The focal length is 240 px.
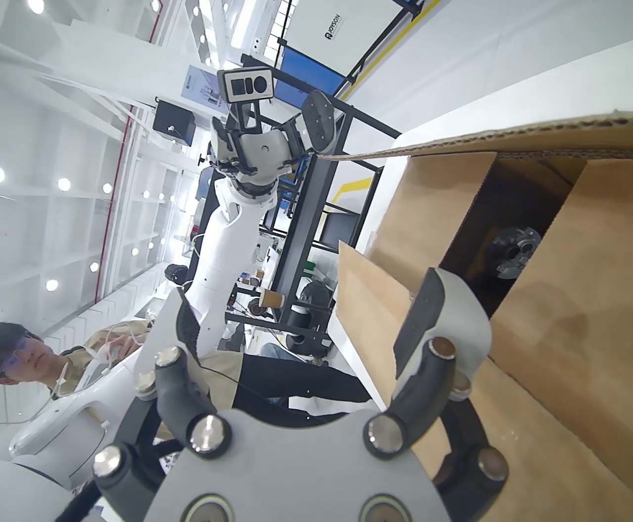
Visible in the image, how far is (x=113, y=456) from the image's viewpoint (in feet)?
0.194

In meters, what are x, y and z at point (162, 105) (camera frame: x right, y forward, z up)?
(-1.855, 2.888, 1.959)

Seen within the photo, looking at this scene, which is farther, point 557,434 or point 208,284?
point 208,284

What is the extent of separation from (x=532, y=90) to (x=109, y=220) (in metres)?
5.256

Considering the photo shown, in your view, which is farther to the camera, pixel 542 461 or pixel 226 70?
pixel 226 70

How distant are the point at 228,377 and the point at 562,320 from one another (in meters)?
0.907

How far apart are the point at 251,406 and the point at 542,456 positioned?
2.818ft

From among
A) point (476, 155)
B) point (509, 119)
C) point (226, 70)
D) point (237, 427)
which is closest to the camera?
point (237, 427)

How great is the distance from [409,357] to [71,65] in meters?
4.154

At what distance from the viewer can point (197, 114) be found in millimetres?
3116

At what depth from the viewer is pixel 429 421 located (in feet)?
0.201

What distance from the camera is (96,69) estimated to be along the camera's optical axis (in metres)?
2.439

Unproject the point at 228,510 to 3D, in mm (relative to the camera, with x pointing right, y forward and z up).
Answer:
(-16, 46, -51)

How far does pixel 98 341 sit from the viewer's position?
0.835 metres

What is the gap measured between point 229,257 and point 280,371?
0.657 m

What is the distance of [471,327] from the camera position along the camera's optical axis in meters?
0.076

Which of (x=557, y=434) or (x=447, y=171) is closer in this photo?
(x=557, y=434)

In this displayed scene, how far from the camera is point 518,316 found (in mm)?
136

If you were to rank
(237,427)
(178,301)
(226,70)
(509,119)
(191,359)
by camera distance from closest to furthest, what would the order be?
1. (237,427)
2. (191,359)
3. (178,301)
4. (226,70)
5. (509,119)

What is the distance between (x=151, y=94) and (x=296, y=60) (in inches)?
70.93

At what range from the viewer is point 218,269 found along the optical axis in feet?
1.519

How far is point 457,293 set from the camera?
0.273 ft

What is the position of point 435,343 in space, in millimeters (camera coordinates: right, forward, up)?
(40, 73, -27)
